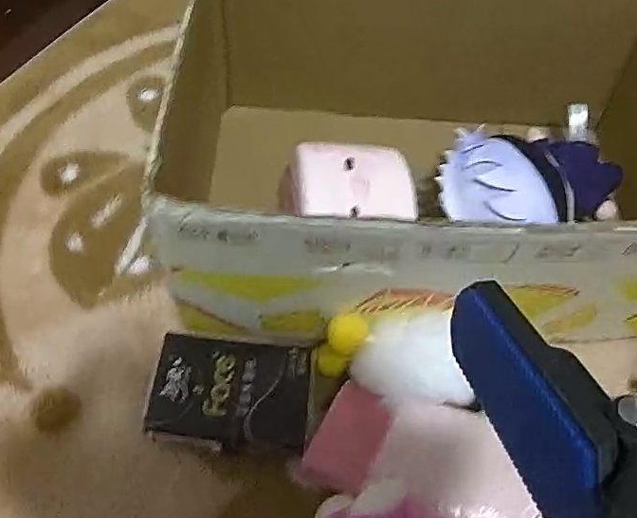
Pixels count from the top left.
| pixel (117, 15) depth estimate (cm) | 40.6 |
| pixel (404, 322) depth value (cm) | 23.3 |
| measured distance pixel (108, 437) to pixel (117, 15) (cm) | 32.5 |
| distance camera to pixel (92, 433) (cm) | 23.7 |
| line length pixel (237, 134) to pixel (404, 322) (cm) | 15.6 |
